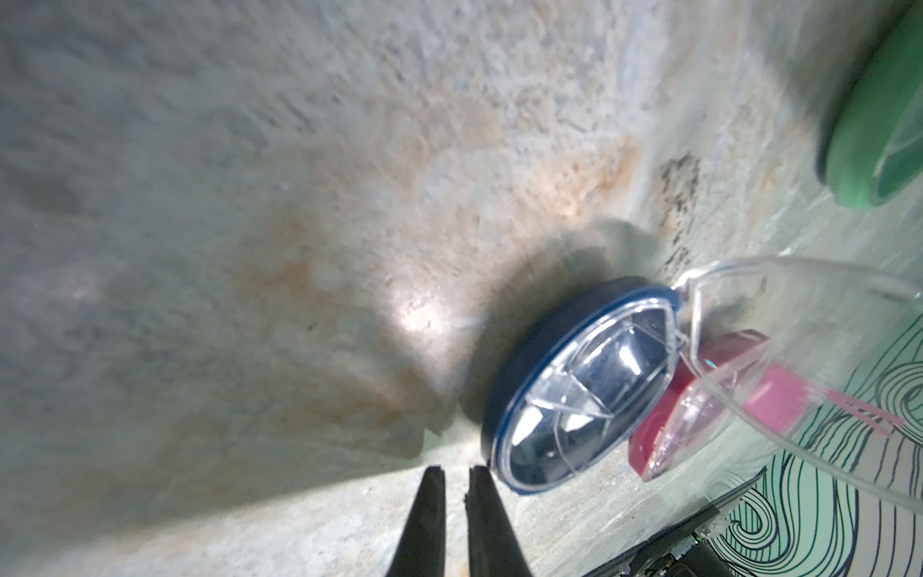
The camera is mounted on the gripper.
What two moves in the plane at right angles to the fingers would put the TCP in line with the dark blue pillbox located at 520,359 (cm)? Number only. Count right and up as positive.
[+2, +3]
